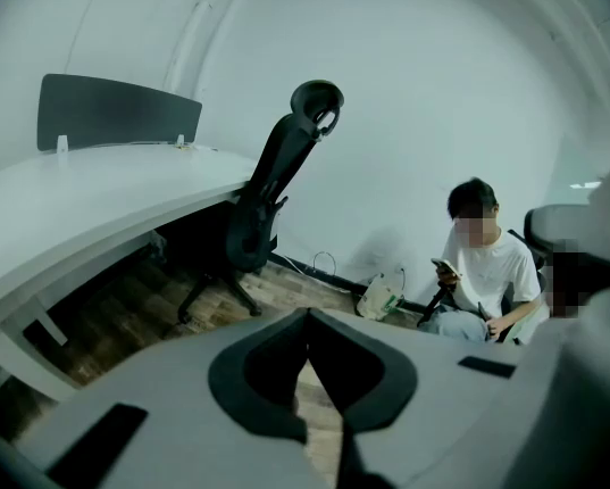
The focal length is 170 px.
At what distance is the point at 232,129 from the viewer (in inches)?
36.68

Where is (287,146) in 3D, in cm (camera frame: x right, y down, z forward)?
(-5.6, -31.4, 49.5)

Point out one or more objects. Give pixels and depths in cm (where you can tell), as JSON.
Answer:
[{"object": "black office chair", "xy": [275, 187]}, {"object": "phone", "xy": [446, 266], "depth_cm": 52.4}, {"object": "dark divider panel", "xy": [116, 112]}, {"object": "pale bag", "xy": [378, 298], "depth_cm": 111.6}]

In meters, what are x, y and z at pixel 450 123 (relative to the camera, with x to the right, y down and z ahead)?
(0.963, -0.770, 0.752)

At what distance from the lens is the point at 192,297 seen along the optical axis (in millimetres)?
807

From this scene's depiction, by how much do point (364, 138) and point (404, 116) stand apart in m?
0.308

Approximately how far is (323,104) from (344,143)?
0.502 metres

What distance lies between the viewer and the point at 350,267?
135.3 centimetres

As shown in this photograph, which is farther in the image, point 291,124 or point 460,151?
point 460,151

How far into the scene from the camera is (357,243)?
1.249m

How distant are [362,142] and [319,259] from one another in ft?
2.958

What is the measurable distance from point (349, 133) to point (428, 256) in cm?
111.5

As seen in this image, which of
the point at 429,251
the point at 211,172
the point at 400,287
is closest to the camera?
the point at 211,172

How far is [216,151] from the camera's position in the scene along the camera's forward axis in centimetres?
84.4

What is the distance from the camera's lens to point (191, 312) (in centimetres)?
82.7

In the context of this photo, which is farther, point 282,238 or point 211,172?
point 282,238

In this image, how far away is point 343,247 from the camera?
1276mm

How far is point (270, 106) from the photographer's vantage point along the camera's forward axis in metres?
0.852
